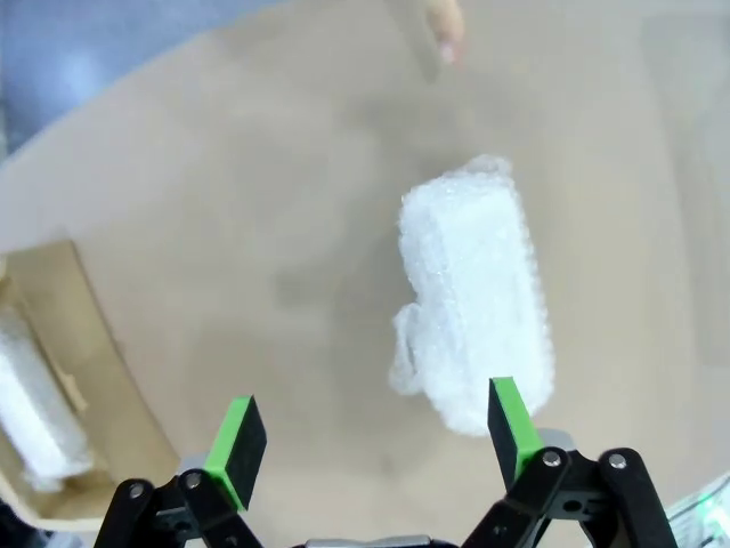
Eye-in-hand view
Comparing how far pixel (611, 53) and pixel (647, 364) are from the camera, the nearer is pixel (611, 53).
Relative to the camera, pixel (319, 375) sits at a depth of 13 inches.
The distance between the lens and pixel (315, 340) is 12 inches.
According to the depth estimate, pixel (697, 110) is 10 inches from the camera.
